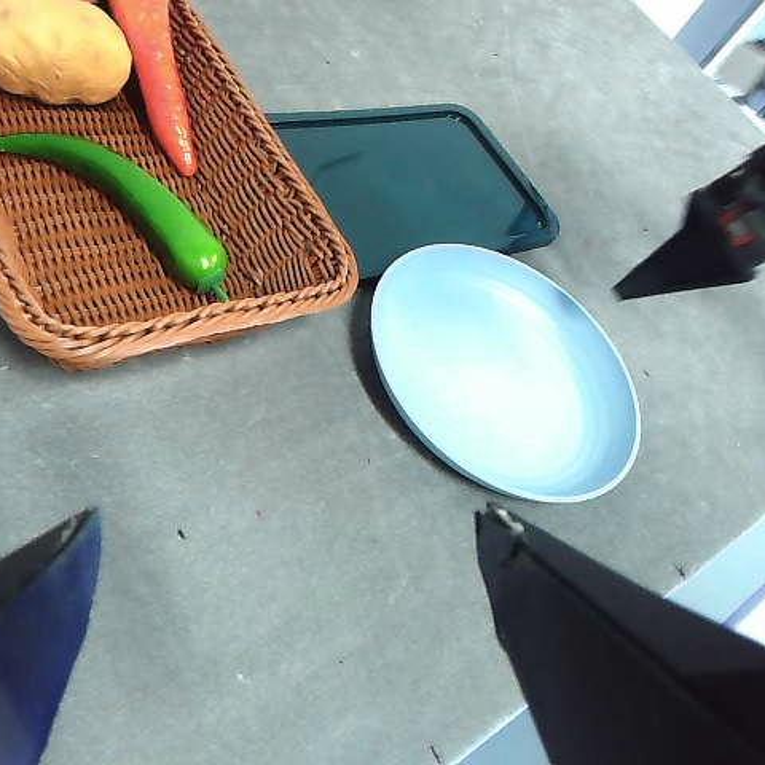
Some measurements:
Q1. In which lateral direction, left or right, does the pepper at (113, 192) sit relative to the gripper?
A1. Looks like left.

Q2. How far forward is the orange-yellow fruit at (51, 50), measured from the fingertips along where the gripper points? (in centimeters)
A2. Something like 35.3 centimeters.

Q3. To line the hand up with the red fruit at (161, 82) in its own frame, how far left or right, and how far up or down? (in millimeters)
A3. Go 84 millimeters to the left and 90 millimeters up.

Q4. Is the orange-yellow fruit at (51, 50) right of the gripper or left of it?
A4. Hmm, left.

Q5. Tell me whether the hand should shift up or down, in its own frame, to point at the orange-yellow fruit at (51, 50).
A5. The gripper should go up.

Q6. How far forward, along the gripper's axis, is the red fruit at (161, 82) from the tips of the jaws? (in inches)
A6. 15.3 inches.

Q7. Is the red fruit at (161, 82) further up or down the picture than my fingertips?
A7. In the picture, the red fruit at (161, 82) appears further up.

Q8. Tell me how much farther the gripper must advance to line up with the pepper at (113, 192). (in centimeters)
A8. 32.3 centimeters or so.

